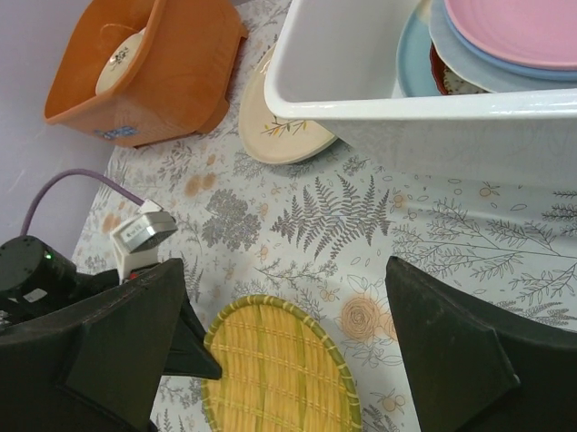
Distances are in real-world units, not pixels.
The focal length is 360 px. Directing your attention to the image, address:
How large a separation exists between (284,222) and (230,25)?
36.5 centimetres

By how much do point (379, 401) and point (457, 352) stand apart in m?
0.262

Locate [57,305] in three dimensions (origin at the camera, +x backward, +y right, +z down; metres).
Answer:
(-0.337, -0.221, 0.086)

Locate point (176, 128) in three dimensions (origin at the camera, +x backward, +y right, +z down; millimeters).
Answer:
(-589, -184, -144)

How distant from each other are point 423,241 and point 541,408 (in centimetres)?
28.1

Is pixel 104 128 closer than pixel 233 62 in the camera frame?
No

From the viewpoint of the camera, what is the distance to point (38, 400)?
2.50 inches

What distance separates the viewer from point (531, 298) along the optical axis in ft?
0.873

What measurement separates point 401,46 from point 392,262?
27.6 cm

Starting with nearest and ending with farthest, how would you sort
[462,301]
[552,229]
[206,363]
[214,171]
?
[462,301] < [552,229] < [206,363] < [214,171]

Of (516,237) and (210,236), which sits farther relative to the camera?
(210,236)

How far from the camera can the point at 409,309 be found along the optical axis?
0.393 feet

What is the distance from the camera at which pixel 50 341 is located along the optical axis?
65 mm

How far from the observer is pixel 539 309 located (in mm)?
261

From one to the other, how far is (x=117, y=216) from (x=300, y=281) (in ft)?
1.625

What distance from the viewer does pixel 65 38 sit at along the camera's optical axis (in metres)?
0.769

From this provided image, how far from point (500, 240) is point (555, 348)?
270 mm

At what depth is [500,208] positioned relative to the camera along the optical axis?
298 millimetres

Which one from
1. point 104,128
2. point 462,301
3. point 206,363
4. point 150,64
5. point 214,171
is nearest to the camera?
point 462,301

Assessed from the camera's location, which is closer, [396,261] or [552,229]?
[396,261]

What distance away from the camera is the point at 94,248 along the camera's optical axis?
0.754 metres

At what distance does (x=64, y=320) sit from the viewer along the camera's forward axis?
81 millimetres

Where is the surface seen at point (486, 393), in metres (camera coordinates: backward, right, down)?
(-0.073, 0.041, 0.037)
